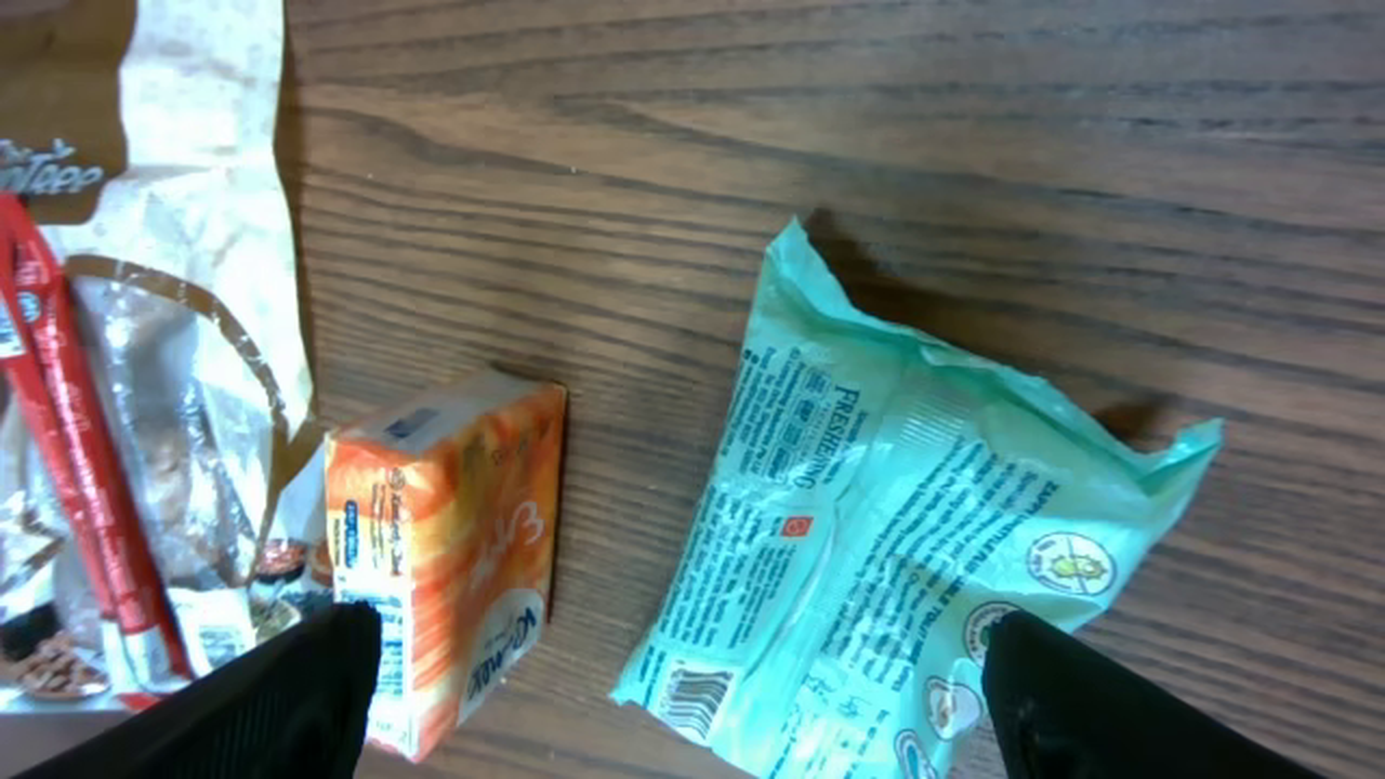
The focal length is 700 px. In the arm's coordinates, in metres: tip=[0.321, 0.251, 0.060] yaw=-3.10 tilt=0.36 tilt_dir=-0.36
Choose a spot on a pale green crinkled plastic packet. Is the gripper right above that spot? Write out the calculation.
Pale green crinkled plastic packet: pixel (925, 500)
Spot straight below the gripper: (754, 520)
Offset right in the image ≈ 0.028 m
Offset up in the image ≈ 0.008 m
Image right, in the arm's axes = (cos(yaw), sin(yaw)) = (cos(-3.10), sin(-3.10)) = (-0.999, -0.042)
Image up, in the arm's axes = (-sin(yaw), cos(yaw)) = (0.042, -0.999)
Move = offset right * image right + offset up * image up = 0.028 * (-0.999, -0.042) + 0.008 * (0.042, -0.999) = (-0.028, -0.009) m
Target = tip + move = (0.321, 0.251) + (-0.028, -0.009) = (0.293, 0.242) m
Distance to move = sqrt((-0.028)^2 + (-0.009)^2) = 0.029 m
Lined up (within 0.02 m)? 0.029 >= 0.02, so no
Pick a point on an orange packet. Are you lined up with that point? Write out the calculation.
Orange packet: pixel (444, 464)
Spot straight below the gripper: (754, 520)
Offset right in the image ≈ -0.057 m
Offset up in the image ≈ 0.009 m
Image right, in the arm's axes = (cos(yaw), sin(yaw)) = (cos(-3.10), sin(-3.10)) = (-0.999, -0.042)
Image up, in the arm's axes = (-sin(yaw), cos(yaw)) = (0.042, -0.999)
Move = offset right * image right + offset up * image up = -0.057 * (-0.999, -0.042) + 0.009 * (0.042, -0.999) = (0.057, -0.007) m
Target = tip + move = (0.321, 0.251) + (0.057, -0.007) = (0.378, 0.244) m
Distance to move = sqrt(0.057^2 + (-0.007)^2) = 0.057 m
Lined up (within 0.02 m)? 0.057 >= 0.02, so no
